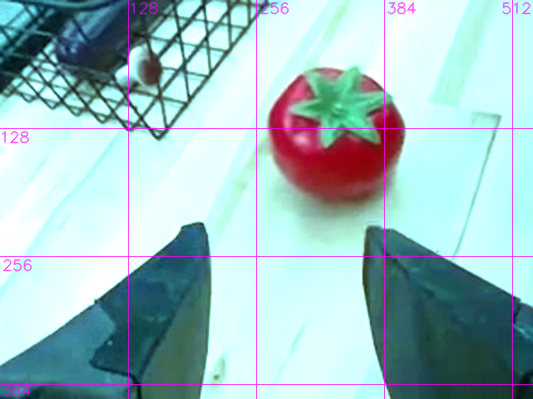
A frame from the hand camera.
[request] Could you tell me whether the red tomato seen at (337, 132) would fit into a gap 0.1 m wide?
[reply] yep
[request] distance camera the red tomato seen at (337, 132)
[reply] Somewhere near 0.287 m.
